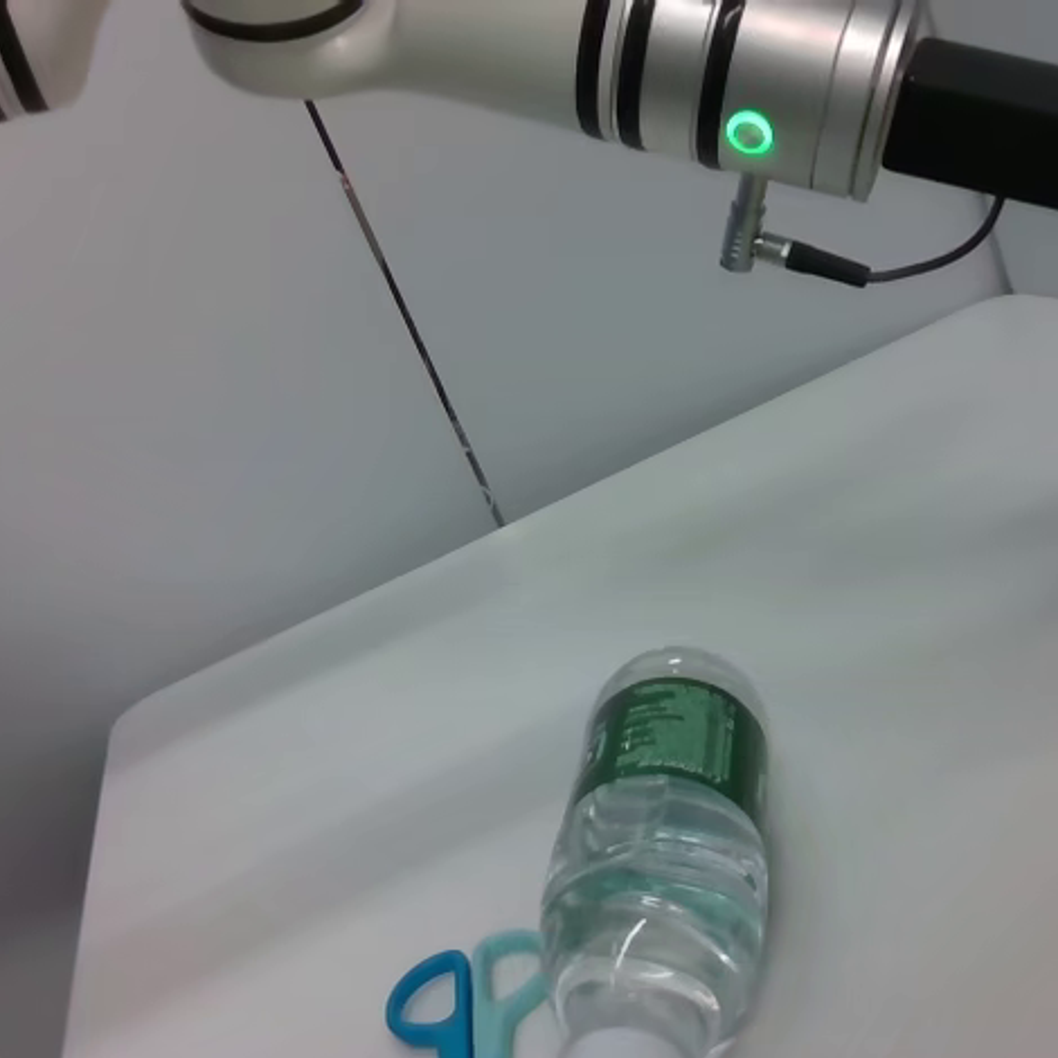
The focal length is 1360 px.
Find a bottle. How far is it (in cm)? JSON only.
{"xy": [658, 888], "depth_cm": 34.2}
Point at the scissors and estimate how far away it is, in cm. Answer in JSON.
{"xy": [473, 1041], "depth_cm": 38.9}
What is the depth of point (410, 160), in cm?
77.9
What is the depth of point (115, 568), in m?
0.770
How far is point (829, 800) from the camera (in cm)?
43.9
